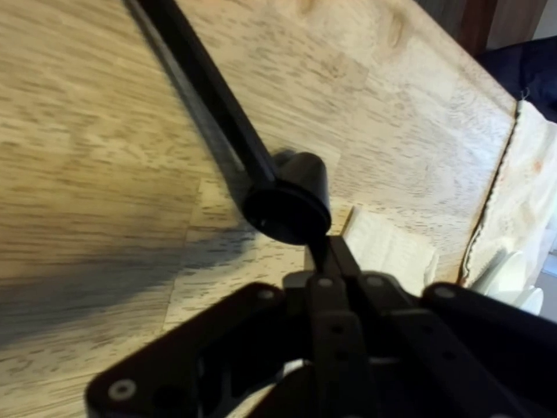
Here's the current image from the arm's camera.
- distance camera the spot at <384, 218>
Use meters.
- About 0.26 metres.
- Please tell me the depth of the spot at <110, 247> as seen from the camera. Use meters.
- About 0.13 metres.
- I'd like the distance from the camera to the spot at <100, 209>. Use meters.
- About 0.13 metres.
